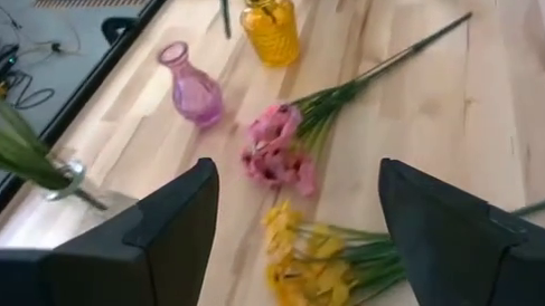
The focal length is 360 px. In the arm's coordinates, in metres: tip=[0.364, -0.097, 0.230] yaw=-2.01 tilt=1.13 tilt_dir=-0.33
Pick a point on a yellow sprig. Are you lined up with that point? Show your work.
Yellow sprig: at (309, 258)
Where the gripper would land if it went straight down: below the picture
Offset right in the picture ≈ -0.021 m
Offset up in the picture ≈ 0.056 m
Picture right, in the arm's axes = (cos(yaw), sin(yaw)) = (cos(-2.01), sin(-2.01)) = (-0.425, -0.905)
Picture up, in the arm's axes = (-sin(yaw), cos(yaw)) = (0.905, -0.425)
Move = offset right · picture right + offset up · picture up = -0.021 · (-0.425, -0.905) + 0.056 · (0.905, -0.425) = (0.060, -0.005) m
Goal = tip + move = (0.364, -0.097) + (0.060, -0.005) = (0.424, -0.102) m
Length of the move = √(0.060² + (-0.005)²) = 0.060 m
Lined up (within 0.02 m)? 0.060 ≥ 0.02, so no
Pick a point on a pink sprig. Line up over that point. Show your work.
Pink sprig: at (281, 145)
Where the gripper would land if it went straight down: below the picture
Offset right in the picture ≈ -0.036 m
Offset up in the picture ≈ 0.153 m
Picture right, in the arm's axes = (cos(yaw), sin(yaw)) = (cos(-2.01), sin(-2.01)) = (-0.425, -0.905)
Picture up, in the arm's axes = (-sin(yaw), cos(yaw)) = (0.905, -0.425)
Move = offset right · picture right + offset up · picture up = -0.036 · (-0.425, -0.905) + 0.153 · (0.905, -0.425) = (0.154, -0.032) m
Goal = tip + move = (0.364, -0.097) + (0.154, -0.032) = (0.518, -0.129) m
Length of the move = √(0.154² + (-0.032)²) = 0.157 m
Already lined up (within 0.02 m)? 0.157 ≥ 0.02, so no
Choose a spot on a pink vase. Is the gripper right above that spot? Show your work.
Pink vase: at (191, 86)
Where the gripper would land if it went straight down: below the picture
Offset right in the picture ≈ -0.140 m
Offset up in the picture ≈ 0.257 m
Picture right, in the arm's axes = (cos(yaw), sin(yaw)) = (cos(-2.01), sin(-2.01)) = (-0.425, -0.905)
Picture up, in the arm's axes = (-sin(yaw), cos(yaw)) = (0.905, -0.425)
Move = offset right · picture right + offset up · picture up = -0.140 · (-0.425, -0.905) + 0.257 · (0.905, -0.425) = (0.292, 0.017) m
Goal = tip + move = (0.364, -0.097) + (0.292, 0.017) = (0.656, -0.080) m
Length of the move = √(0.292² + 0.017²) = 0.292 m
Lined up (within 0.02 m)? 0.292 ≥ 0.02, so no
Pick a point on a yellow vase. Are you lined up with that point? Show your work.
Yellow vase: at (270, 22)
Where the gripper would land if it went straight down: below the picture
Offset right in the picture ≈ -0.043 m
Offset up in the picture ≈ 0.343 m
Picture right, in the arm's axes = (cos(yaw), sin(yaw)) = (cos(-2.01), sin(-2.01)) = (-0.425, -0.905)
Picture up, in the arm's axes = (-sin(yaw), cos(yaw)) = (0.905, -0.425)
Move = offset right · picture right + offset up · picture up = -0.043 · (-0.425, -0.905) + 0.343 · (0.905, -0.425) = (0.329, -0.107) m
Goal = tip + move = (0.364, -0.097) + (0.329, -0.107) = (0.693, -0.204) m
Length of the move = √(0.329² + (-0.107)²) = 0.346 m
Lined up (within 0.02 m)? 0.346 ≥ 0.02, so no
